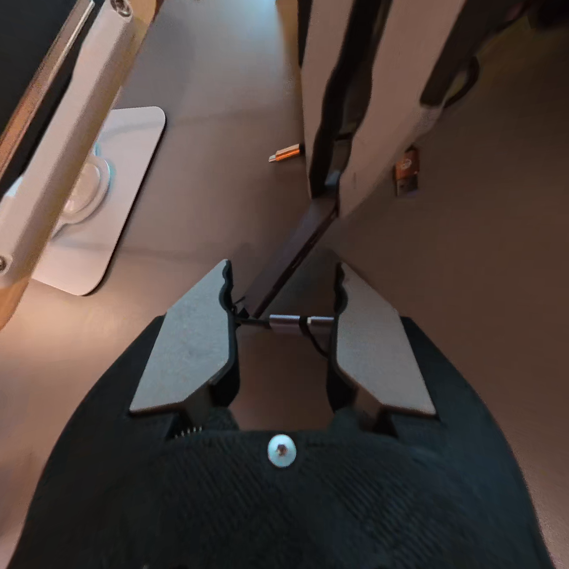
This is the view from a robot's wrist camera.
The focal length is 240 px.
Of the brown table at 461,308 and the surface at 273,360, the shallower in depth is the brown table at 461,308.
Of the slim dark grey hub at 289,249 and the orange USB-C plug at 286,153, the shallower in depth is the slim dark grey hub.
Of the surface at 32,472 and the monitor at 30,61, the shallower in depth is the monitor at 30,61.
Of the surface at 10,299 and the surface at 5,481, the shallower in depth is the surface at 10,299.
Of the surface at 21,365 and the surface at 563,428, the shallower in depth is the surface at 563,428.
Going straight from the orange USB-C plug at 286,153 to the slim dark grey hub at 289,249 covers 4 inches.
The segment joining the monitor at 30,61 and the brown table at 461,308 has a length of 12 inches.
